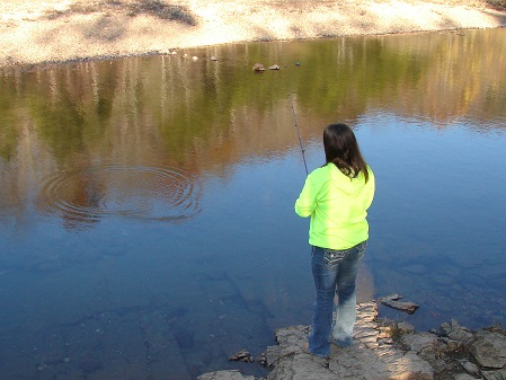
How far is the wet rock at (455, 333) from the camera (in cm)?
494.9
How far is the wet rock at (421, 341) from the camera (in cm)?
471.1
